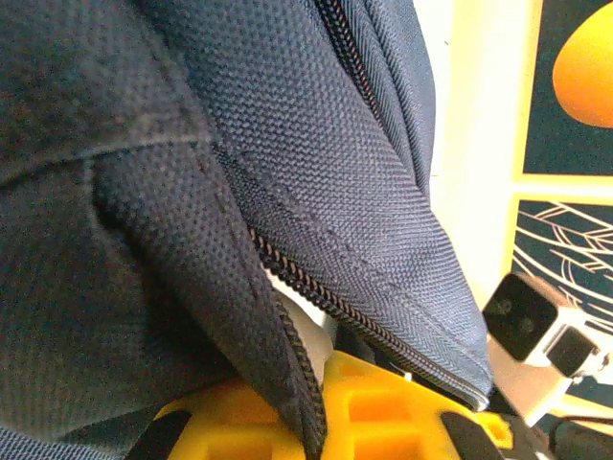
- extra camera distance the spot at <451, 94> compared to the spot at <356, 408>: 55 centimeters.
- the spot at <590, 241> distance from lens: 57 centimeters.
- depth reading for the spot at <589, 241>: 57 centimeters.
- viewer distance to the spot at <502, 125>: 62 centimeters.
- distance camera to the spot at <524, 15>: 58 centimeters.
- the spot at <502, 125> distance from the spot at <356, 408>: 67 centimeters.
